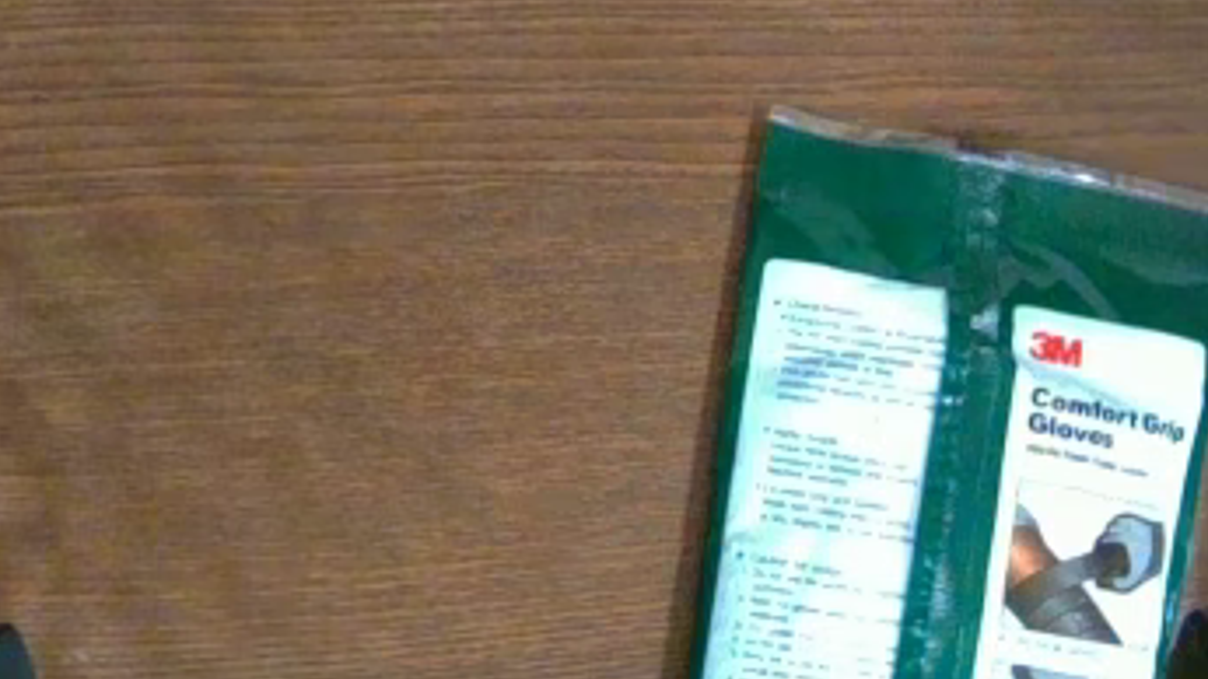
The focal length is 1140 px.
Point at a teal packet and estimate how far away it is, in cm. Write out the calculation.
Location: (975, 351)
Endpoints: (715, 508), (1183, 575)
Apparent span = √((1183 − 715)² + (575 − 508)²) = 473 px
Real span ≈ 13.1 cm
Depth = focal length × real span / apparent span = 1140 × 13.1 / 473 = 31.6 cm
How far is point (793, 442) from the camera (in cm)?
30.9
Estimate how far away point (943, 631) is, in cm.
30.0
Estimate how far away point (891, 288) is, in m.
0.318
